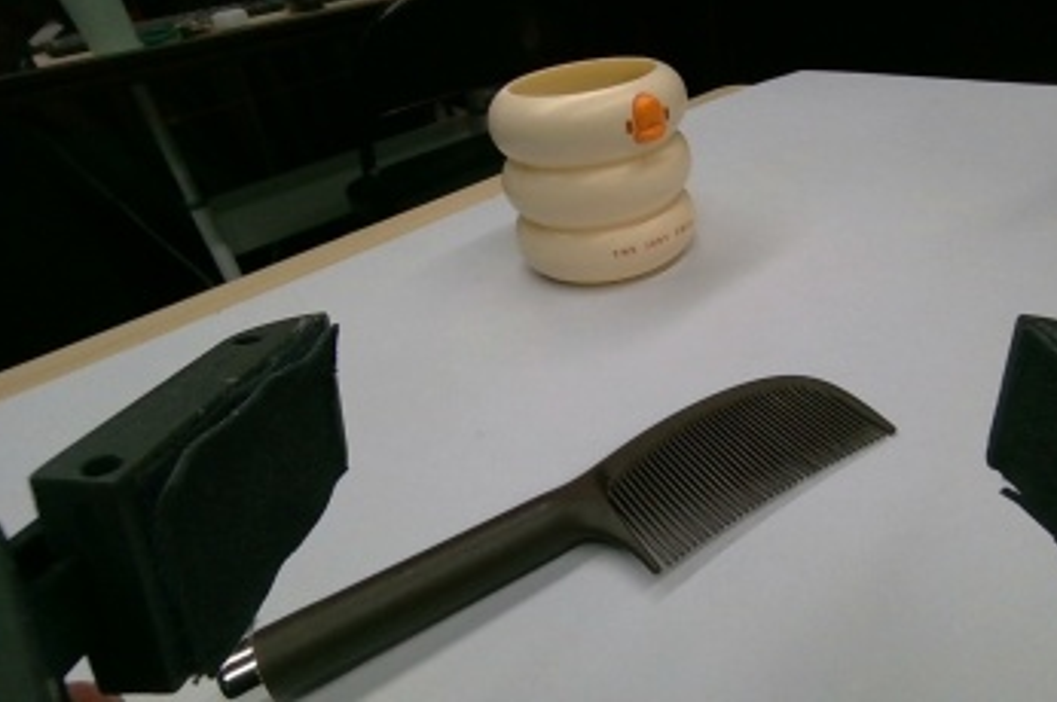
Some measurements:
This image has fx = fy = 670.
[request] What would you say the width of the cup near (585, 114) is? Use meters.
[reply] around 0.096 m
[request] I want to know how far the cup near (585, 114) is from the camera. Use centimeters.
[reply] around 30.4 cm
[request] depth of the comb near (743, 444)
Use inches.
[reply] around 9.1 in
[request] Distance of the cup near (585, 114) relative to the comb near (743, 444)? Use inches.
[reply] around 6.6 in
